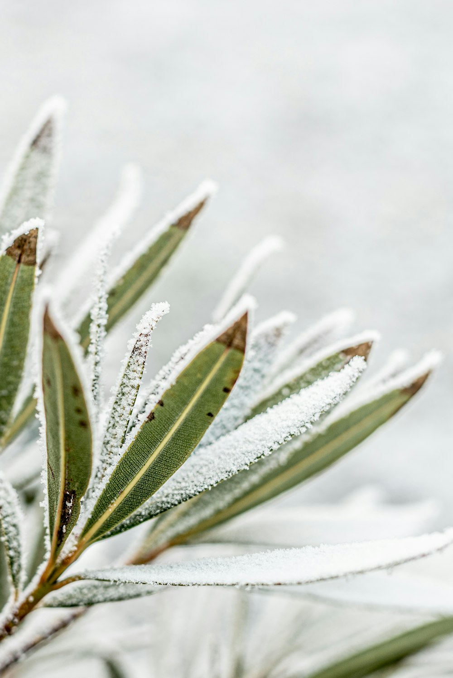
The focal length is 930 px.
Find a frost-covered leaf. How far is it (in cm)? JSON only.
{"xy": [293, 457], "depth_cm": 27.7}
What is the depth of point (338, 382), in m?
0.21
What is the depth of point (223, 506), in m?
0.28
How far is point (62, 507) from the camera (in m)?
0.22
